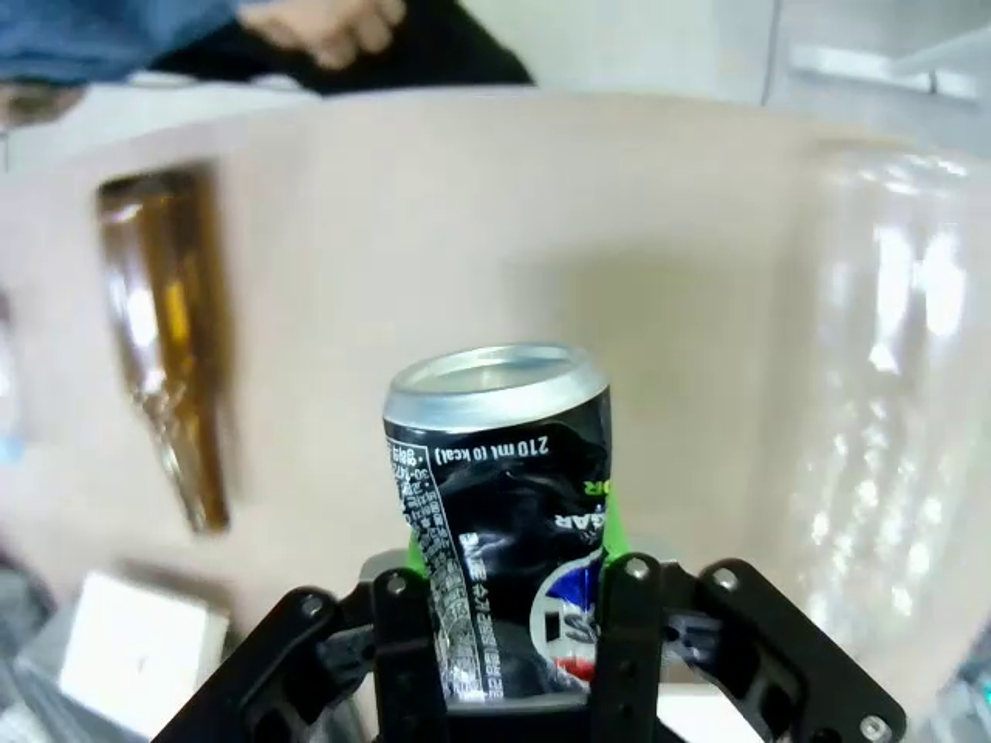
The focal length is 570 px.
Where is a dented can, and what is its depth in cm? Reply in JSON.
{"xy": [504, 496], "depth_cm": 10.5}
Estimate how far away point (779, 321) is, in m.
0.219
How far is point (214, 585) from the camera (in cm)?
33.6
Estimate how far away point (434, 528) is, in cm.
11.0
